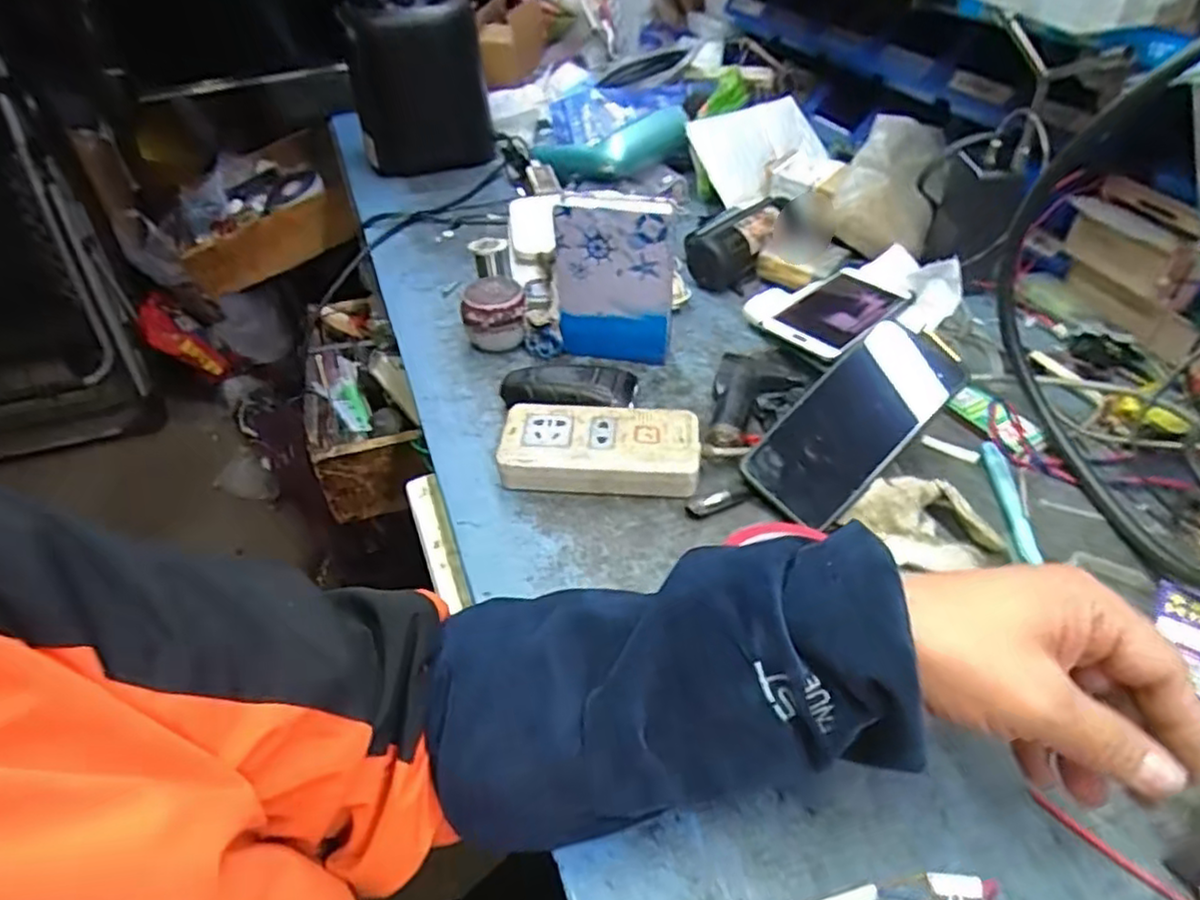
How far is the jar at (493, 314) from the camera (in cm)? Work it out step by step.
Edge pixels: (494, 276), (494, 353)
Physical size ≈ 7.3 cm
Apparent size = 353 - 276 = 77 px
Focal length ≈ 700 px
Distance from the camera = focal length × physical size / apparent size = 700 × 7.3 / 77 = 66.4 cm
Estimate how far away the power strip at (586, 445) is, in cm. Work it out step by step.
Edge pixels: (497, 446), (701, 455)
Physical size ≈ 15.7 cm
Apparent size = √((701 - 497)² + (455 - 446)²) = 204 px
Distance from the camera = focal length × physical size / apparent size = 700 × 15.7 / 204 = 53.9 cm
